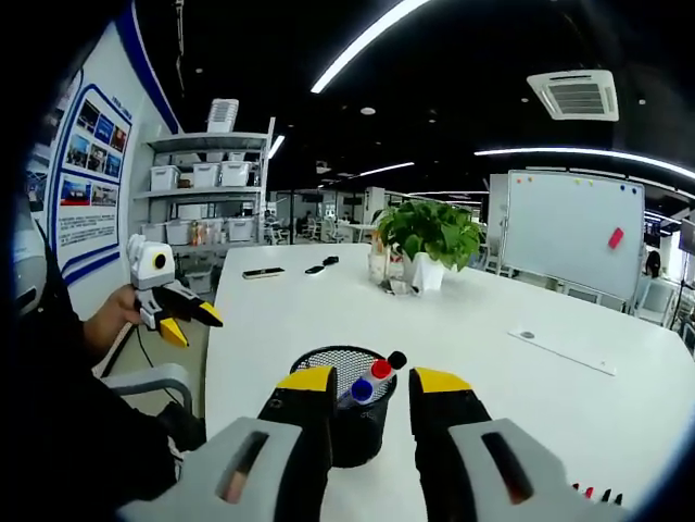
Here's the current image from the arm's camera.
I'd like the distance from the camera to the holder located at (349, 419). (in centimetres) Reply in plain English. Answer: The holder located at (349, 419) is at a depth of 13.7 cm.
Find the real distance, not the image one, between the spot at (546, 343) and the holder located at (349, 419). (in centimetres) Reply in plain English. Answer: A straight line from the spot at (546, 343) to the holder located at (349, 419) would be 47.9 cm long.
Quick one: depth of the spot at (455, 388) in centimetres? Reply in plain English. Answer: The range from the camera to the spot at (455, 388) is 8.0 cm.
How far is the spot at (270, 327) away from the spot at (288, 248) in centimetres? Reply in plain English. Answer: The real-world distance between the spot at (270, 327) and the spot at (288, 248) is approximately 119.7 cm.
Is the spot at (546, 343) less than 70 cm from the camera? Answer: yep
